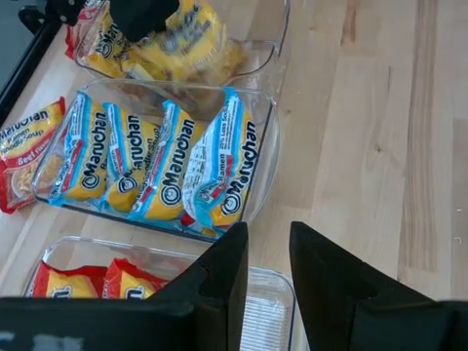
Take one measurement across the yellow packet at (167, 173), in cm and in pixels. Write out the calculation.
Actual size: about 11.8 cm
Edge pixels: (154, 219), (186, 113)
Size in pixels = sqrt((186 - 154)^2 + (219 - 113)^2) = 111 px
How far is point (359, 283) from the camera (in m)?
0.064
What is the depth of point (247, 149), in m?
0.288
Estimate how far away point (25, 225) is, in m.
0.436
